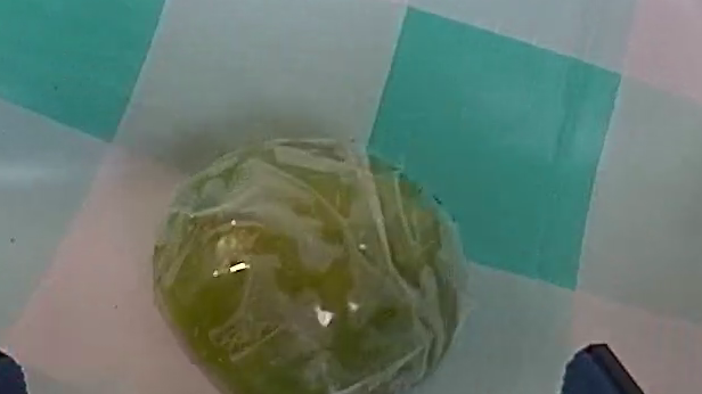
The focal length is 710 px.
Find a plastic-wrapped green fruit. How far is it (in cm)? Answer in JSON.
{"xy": [309, 272], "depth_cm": 11.5}
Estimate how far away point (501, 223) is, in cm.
16.0
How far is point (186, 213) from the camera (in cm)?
13.0
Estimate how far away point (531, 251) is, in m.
0.157
